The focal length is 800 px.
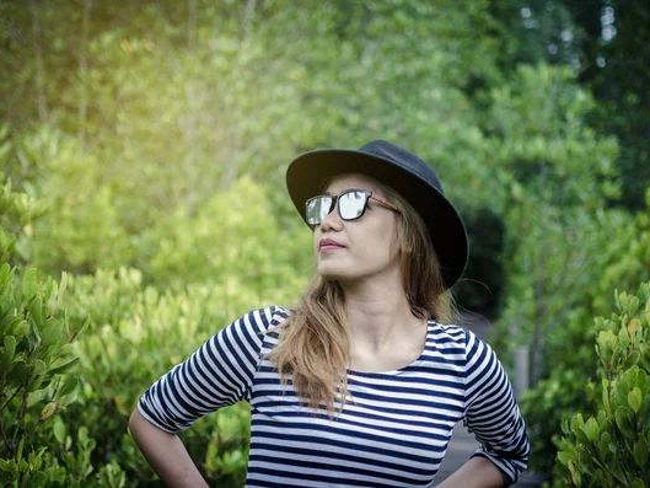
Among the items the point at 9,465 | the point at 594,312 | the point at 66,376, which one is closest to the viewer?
the point at 9,465

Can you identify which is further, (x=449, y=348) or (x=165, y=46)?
(x=165, y=46)

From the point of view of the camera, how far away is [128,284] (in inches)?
191

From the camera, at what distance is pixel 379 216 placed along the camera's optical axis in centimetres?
242

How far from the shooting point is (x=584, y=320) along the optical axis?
6081 mm

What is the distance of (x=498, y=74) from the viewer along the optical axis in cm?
1876

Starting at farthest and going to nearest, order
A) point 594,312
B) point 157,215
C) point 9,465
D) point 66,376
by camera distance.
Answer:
point 157,215
point 594,312
point 66,376
point 9,465

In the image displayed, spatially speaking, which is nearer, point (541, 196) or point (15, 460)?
point (15, 460)

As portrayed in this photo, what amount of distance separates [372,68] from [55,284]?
9.95 meters

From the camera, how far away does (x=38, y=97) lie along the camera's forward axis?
8761mm

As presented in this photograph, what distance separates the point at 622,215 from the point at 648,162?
2.79 feet

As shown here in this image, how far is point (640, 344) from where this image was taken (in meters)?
2.33

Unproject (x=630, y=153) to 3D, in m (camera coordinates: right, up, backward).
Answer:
(3.40, 1.01, -8.91)

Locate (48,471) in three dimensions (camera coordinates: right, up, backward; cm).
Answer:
(-86, -70, -250)

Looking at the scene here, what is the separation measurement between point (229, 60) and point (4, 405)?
6250 mm

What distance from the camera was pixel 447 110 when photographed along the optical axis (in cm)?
1504

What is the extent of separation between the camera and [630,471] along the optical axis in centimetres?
190

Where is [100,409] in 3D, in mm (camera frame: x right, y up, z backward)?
(-949, -700, -3401)

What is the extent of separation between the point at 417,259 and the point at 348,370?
484 millimetres

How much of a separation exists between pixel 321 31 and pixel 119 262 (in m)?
4.65

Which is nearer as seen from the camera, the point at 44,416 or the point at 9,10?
the point at 44,416

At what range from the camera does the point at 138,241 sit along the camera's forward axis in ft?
23.3

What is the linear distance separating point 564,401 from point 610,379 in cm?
242
